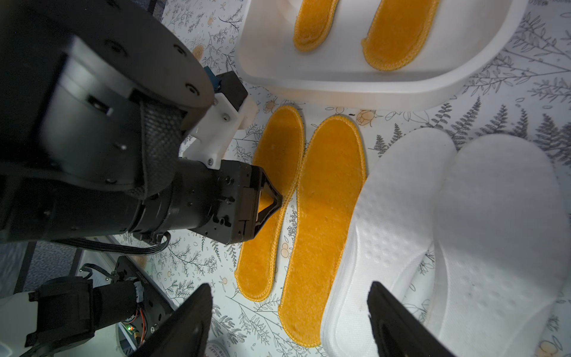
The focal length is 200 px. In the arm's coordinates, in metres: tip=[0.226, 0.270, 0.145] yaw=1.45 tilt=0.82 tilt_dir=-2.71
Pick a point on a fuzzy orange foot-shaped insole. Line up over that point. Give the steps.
Fuzzy orange foot-shaped insole: pixel (334, 175)
Going straight down, the gripper lands at: (350, 258)
Offset right in the picture ≈ -0.014 m
Offset up in the picture ≈ 0.082 m
Picture right, in the arm's axes = (cos(yaw), sin(yaw)) = (cos(1.45), sin(1.45)) = (0.121, 0.993)
Picture up, in the arm's axes = (-sin(yaw), cos(yaw)) = (-0.993, 0.121)
Move = offset right × picture right + offset up × picture up = -0.014 × (0.121, 0.993) + 0.082 × (-0.993, 0.121) = (-0.083, -0.004) m
New position = tip + move = (0.226, 0.270) + (-0.083, -0.004) = (0.143, 0.266) m
Length of the move = √((-0.083)² + (-0.004)²) = 0.083 m
Lined up already (within 0.02 m)? 0.083 ≥ 0.02, so no
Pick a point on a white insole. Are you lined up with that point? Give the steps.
White insole: pixel (389, 237)
Going straight down, the gripper lands at: (350, 258)
Offset right in the picture ≈ 0.038 m
Offset up in the picture ≈ 0.021 m
Picture right, in the arm's axes = (cos(yaw), sin(yaw)) = (cos(1.45), sin(1.45)) = (0.121, 0.993)
Picture up, in the arm's axes = (-sin(yaw), cos(yaw)) = (-0.993, 0.121)
Move = offset right × picture right + offset up × picture up = 0.038 × (0.121, 0.993) + 0.021 × (-0.993, 0.121) = (-0.016, 0.040) m
New position = tip + move = (0.226, 0.270) + (-0.016, 0.040) = (0.210, 0.310) m
Length of the move = √((-0.016)² + 0.040²) = 0.043 m
Lined up (within 0.02 m)? 0.043 ≥ 0.02, so no
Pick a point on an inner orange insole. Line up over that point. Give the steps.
Inner orange insole: pixel (397, 35)
Going straight down, the gripper lands at: (350, 258)
Offset right in the picture ≈ 0.062 m
Offset up in the picture ≈ 0.215 m
Picture right, in the arm's axes = (cos(yaw), sin(yaw)) = (cos(1.45), sin(1.45)) = (0.121, 0.993)
Picture up, in the arm's axes = (-sin(yaw), cos(yaw)) = (-0.993, 0.121)
Move = offset right × picture right + offset up × picture up = 0.062 × (0.121, 0.993) + 0.215 × (-0.993, 0.121) = (-0.206, 0.088) m
New position = tip + move = (0.226, 0.270) + (-0.206, 0.088) = (0.020, 0.358) m
Length of the move = √((-0.206)² + 0.088²) = 0.224 m
Lined up already (within 0.02 m)? 0.224 ≥ 0.02, so no
